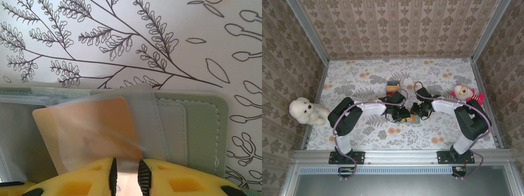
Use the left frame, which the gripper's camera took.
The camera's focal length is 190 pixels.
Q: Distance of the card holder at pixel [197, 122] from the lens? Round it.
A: Approximately 3 in.
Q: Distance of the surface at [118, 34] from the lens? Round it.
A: Approximately 3 in.
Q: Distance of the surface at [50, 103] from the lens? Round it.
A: Approximately 4 in.
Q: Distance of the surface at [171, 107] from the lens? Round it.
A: Approximately 3 in.
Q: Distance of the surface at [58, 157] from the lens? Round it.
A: Approximately 4 in.
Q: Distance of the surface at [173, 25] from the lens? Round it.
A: Approximately 3 in.
